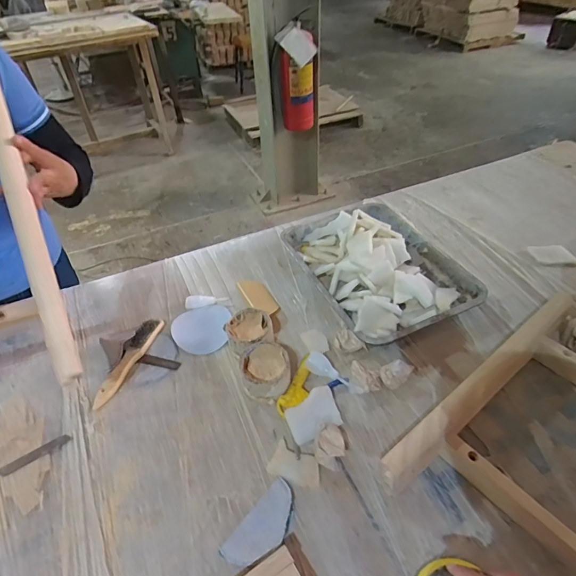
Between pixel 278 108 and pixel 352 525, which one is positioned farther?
pixel 278 108

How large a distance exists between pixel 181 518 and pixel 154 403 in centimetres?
19.0

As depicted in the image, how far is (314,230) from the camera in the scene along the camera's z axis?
968mm

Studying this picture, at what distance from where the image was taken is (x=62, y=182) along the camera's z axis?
2.187 feet

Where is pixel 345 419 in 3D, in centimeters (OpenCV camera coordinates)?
(9.2, 20.8, 64.0)

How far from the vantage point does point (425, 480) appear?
1.887 feet

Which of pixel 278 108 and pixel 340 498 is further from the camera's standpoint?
pixel 278 108

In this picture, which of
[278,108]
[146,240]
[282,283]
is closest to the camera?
[282,283]

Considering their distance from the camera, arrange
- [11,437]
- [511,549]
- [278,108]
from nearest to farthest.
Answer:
1. [511,549]
2. [11,437]
3. [278,108]

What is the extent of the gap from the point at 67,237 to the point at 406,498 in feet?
7.402

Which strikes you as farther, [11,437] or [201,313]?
[201,313]

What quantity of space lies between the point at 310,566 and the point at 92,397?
0.429 meters

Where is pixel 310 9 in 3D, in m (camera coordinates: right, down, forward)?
(0.097, -1.222, 1.767)

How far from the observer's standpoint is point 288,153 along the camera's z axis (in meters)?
2.167

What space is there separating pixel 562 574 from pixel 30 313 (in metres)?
0.759

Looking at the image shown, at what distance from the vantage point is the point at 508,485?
0.520 m

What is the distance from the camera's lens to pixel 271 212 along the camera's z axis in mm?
2312

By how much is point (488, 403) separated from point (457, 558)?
242mm

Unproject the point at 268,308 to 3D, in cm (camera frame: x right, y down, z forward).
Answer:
(-4.0, 4.1, 81.0)

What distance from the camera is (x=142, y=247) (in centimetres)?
215.4

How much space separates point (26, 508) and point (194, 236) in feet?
5.667

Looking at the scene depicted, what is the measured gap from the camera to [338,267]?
2.721 feet

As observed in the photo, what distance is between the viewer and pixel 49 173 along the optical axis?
641mm
